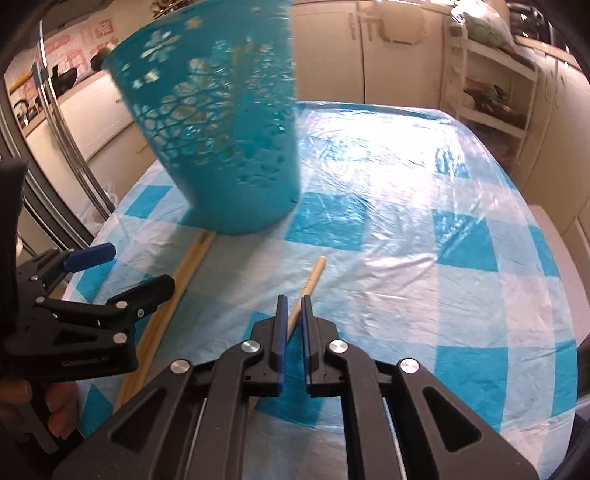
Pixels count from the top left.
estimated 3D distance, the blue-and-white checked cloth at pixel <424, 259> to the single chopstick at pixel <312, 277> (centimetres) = 8.1
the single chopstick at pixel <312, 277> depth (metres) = 0.145
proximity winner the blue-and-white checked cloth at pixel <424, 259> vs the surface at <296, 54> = blue-and-white checked cloth at pixel <424, 259>
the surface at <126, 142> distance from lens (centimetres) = 85.0
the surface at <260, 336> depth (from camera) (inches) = 3.5
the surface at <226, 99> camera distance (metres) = 0.094
